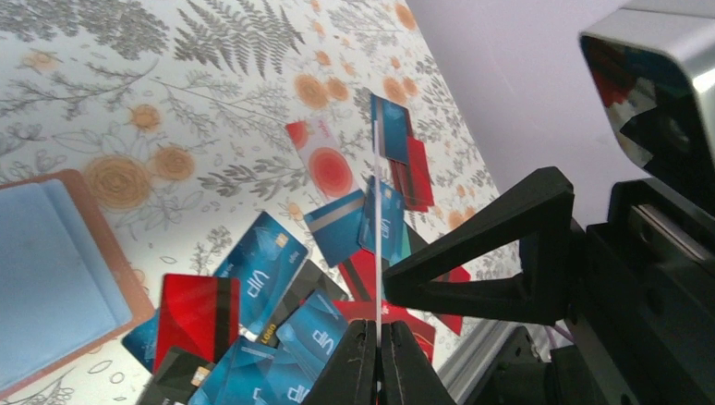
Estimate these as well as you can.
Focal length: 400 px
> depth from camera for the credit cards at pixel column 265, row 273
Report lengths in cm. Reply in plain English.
In this image, the depth of the credit cards at pixel column 265, row 273 is roughly 31.8 centimeters.
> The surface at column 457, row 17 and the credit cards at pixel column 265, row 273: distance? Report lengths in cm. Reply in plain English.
The Euclidean distance from the surface at column 457, row 17 to the credit cards at pixel column 265, row 273 measures 56.2 centimeters.
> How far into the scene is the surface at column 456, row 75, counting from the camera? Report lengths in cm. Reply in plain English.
The surface at column 456, row 75 is at a depth of 69.4 centimeters.
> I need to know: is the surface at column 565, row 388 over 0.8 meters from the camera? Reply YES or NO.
NO
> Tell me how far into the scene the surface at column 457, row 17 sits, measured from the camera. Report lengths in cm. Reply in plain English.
From the viewpoint of this photo, the surface at column 457, row 17 is 66.5 centimeters away.
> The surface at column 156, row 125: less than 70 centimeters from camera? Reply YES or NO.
YES
